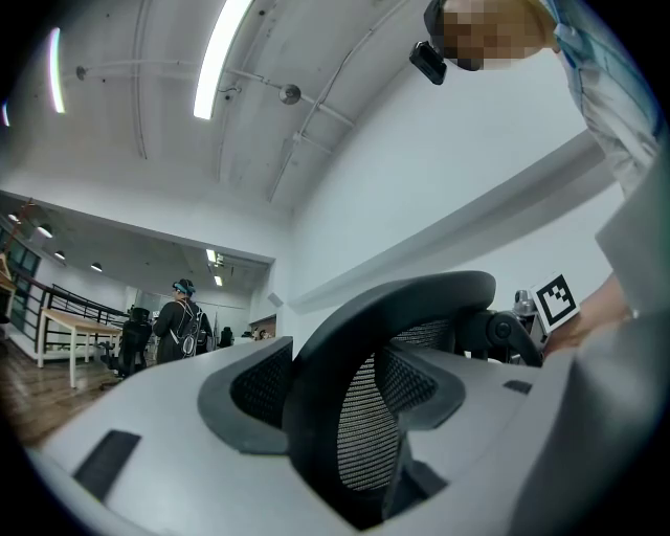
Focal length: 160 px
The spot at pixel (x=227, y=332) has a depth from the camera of 5.058 m.
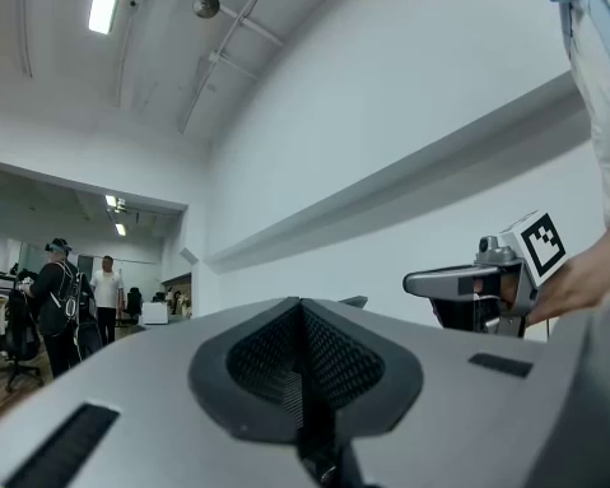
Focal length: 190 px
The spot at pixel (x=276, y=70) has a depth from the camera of 1.167 m.
